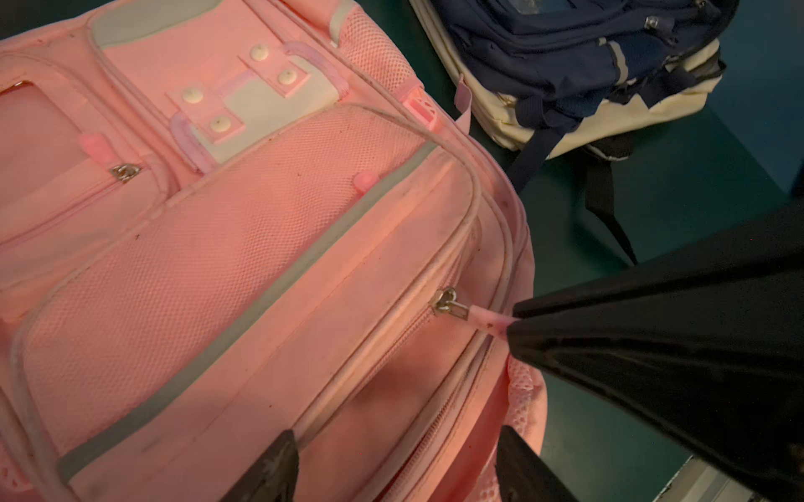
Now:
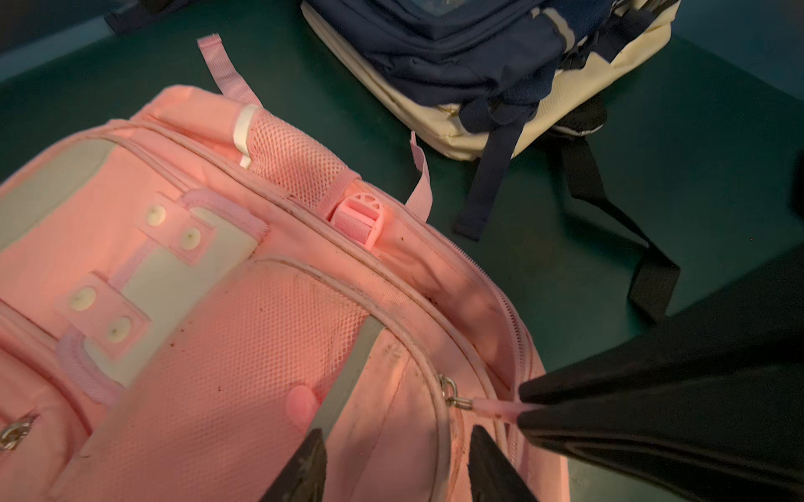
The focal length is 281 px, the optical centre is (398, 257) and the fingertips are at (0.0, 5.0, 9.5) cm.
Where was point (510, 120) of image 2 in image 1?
[556, 124]
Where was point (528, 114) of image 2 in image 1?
[571, 126]
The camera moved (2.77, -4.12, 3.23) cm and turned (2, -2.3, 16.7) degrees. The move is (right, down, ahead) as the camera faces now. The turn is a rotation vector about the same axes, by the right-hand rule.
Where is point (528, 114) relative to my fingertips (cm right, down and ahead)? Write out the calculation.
Match in image 1: (571, 126)
Lens distortion: small
Without the rotation = (571, 126) rotated by (-2, 2.3, -16.7) degrees = (539, 89)
Disparity in y = 89 - 114 = -25 px
Pixels from centre = 89 - 257 = -168 px
Depth = (focal length × move down - pixels from centre × move ahead) / disparity = (281 × (-4.12) - (-168) × 3.23) / (-25) = (-1157.72 - (-542.64)) / (-25) = -615.08 / (-25) = 24.6 cm
Right of the camera ≈ 11.5 cm
Down from the camera ≈ -11.9 cm
Offset = (right, down, depth) - fingertips = (11.5, -11.9, 24.6) - (0.0, 5.0, 9.5) = (11.5, -16.9, 15.1) cm
Would closing now pinch that exact spot? no
